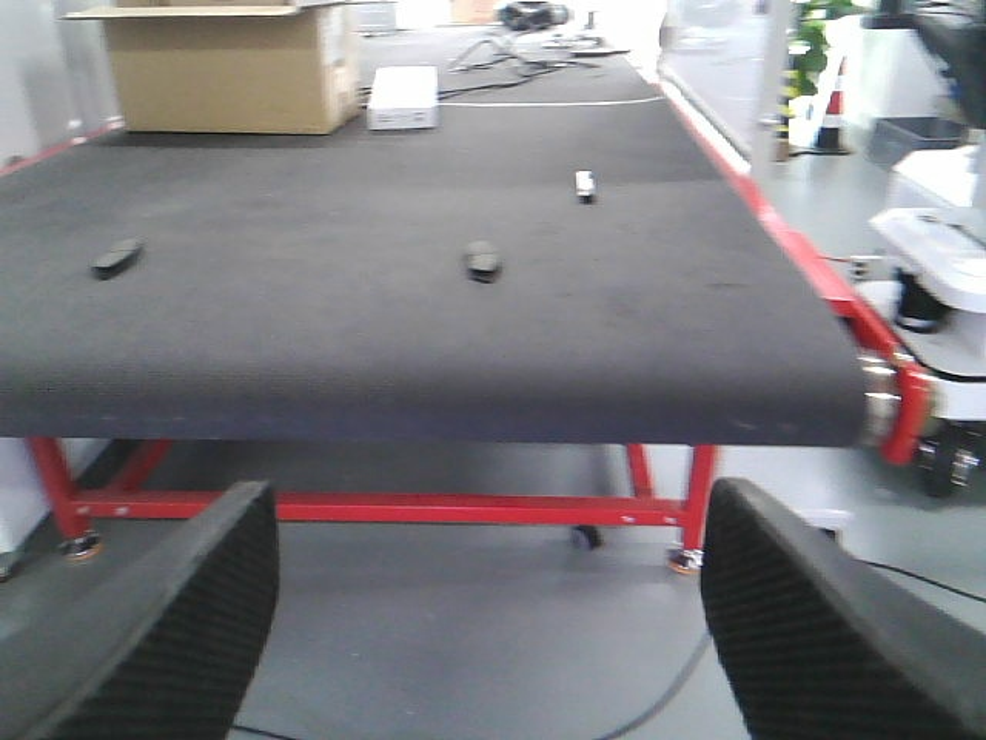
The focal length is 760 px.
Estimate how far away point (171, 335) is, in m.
0.782
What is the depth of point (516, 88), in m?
2.118
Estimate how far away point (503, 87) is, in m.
2.142
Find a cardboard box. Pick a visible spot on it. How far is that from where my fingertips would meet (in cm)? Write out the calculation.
Where the fingertips would meet: pixel (492, 538), depth ~ 12.0 cm
Cardboard box: pixel (233, 65), depth ~ 155.8 cm
Ahead = object depth - fingertip depth = 155.8 - 12.0 = 143.8 cm
Right of the fingertips ~ -52.7 cm
Down from the fingertips ~ -61.0 cm
Distance = sqrt(ahead**2 + right**2 + down**2) = sqrt(143.8**2 + (-52.7)**2 + (-61.0)**2) = 164.9 cm
